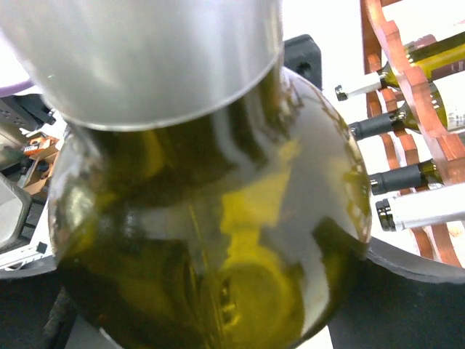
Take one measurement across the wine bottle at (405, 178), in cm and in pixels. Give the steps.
Physical span ~ 2.5 cm
Edge pixels: (403, 167), (407, 187)
Span in pixels = sqrt((407 - 403)**2 + (187 - 167)**2) = 20 px
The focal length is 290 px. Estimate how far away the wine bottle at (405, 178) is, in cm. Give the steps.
Depth = focal length * physical span / span in pixels = 290 * 2.5 / 20 = 36.2 cm
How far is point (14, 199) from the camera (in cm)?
195.2
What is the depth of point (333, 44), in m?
0.687
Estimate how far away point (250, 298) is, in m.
0.064
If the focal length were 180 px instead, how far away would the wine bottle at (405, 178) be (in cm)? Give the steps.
Depth = focal length * physical span / span in pixels = 180 * 2.5 / 20 = 22.5 cm
